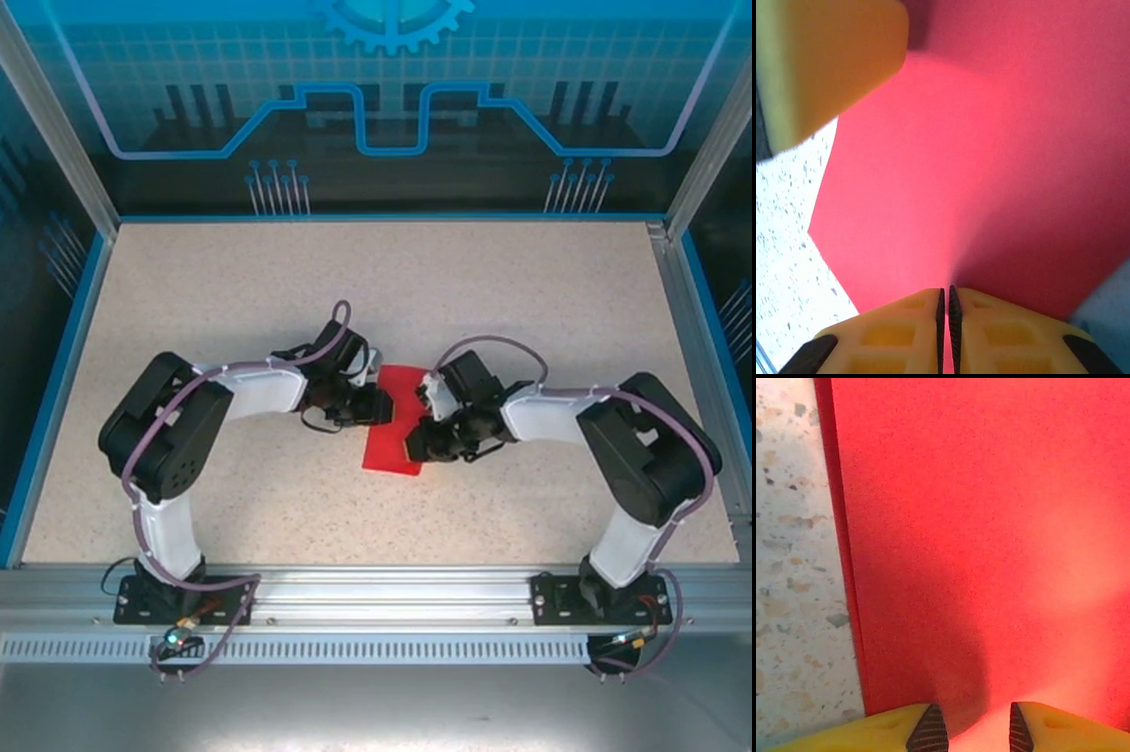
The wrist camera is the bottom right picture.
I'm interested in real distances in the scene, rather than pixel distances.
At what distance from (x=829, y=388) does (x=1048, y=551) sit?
6.0cm

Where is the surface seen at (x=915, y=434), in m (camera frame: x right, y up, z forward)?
(-0.005, 0.025, 0.078)

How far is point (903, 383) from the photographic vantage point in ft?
0.248

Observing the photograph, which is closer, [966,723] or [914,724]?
[914,724]

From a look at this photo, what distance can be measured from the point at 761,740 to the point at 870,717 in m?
0.020

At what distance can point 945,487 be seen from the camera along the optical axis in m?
0.083

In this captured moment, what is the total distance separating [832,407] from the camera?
0.071 m

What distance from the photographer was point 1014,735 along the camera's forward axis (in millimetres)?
86

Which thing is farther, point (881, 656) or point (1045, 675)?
point (1045, 675)

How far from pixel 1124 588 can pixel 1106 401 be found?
5.2 cm

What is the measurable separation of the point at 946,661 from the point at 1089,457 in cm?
6.2

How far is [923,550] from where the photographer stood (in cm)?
8.2

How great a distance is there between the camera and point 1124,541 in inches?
4.39

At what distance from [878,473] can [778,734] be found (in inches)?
2.06

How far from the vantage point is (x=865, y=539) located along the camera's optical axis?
0.077 m

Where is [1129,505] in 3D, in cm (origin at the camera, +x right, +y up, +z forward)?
(5.3, 1.7, 11.1)

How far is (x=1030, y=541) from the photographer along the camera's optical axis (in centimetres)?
9.5

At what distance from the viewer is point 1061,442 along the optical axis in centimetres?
9.5

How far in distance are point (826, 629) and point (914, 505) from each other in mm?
29

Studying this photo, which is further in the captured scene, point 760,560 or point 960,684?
point 960,684

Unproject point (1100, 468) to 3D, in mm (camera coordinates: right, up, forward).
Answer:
(41, 25, 103)
